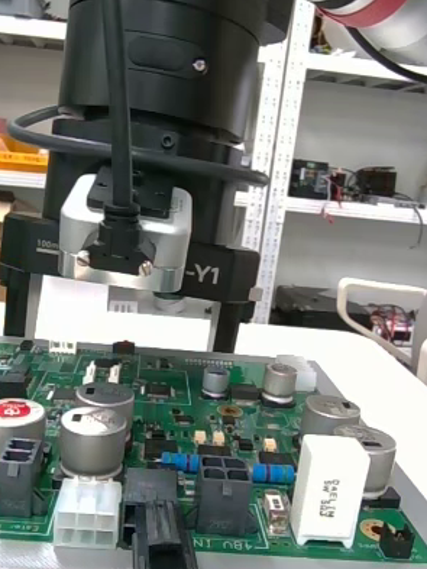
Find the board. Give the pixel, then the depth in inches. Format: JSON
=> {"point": [243, 442], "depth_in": 7.3}
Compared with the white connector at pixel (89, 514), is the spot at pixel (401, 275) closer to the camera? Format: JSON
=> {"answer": false}
